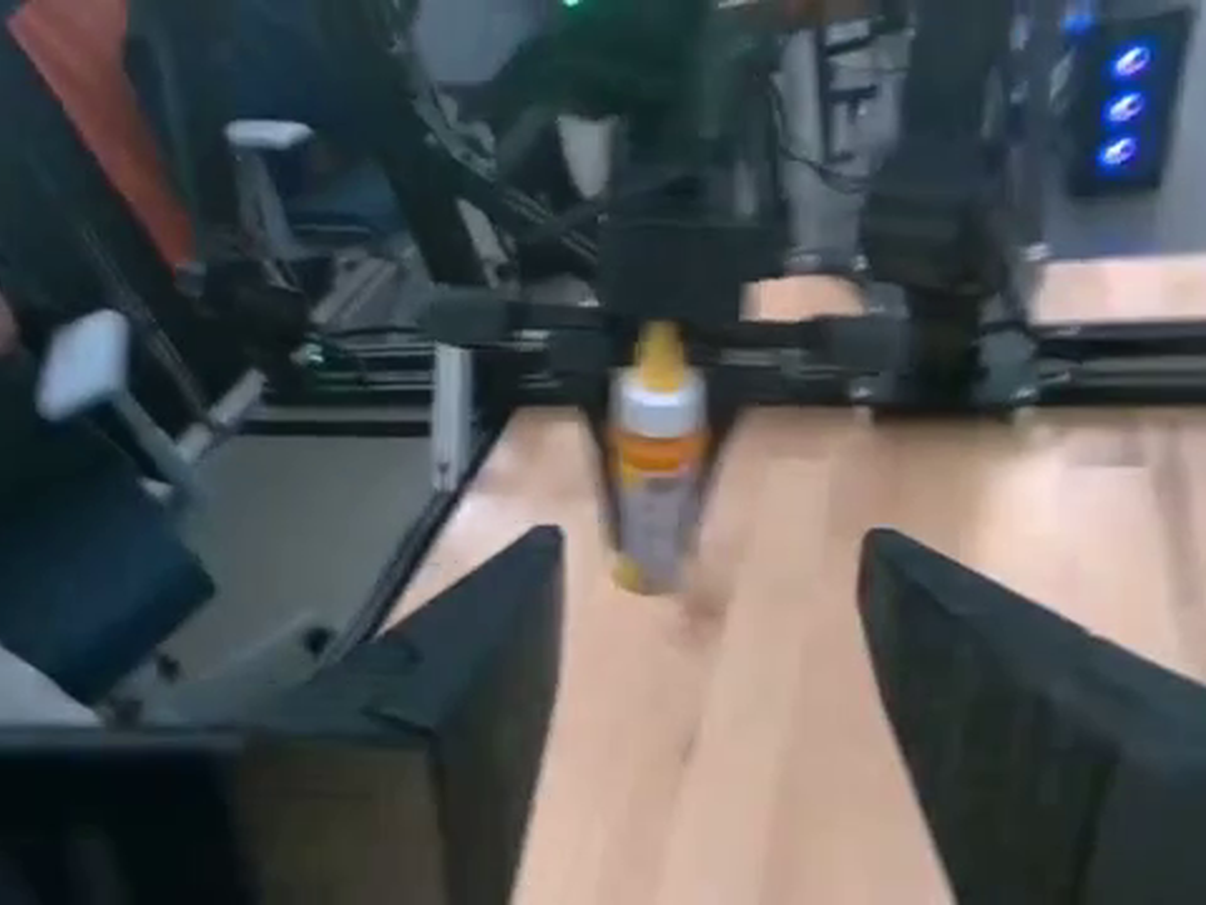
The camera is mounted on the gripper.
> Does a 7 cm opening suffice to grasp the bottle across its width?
Yes
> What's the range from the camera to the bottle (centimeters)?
31.1
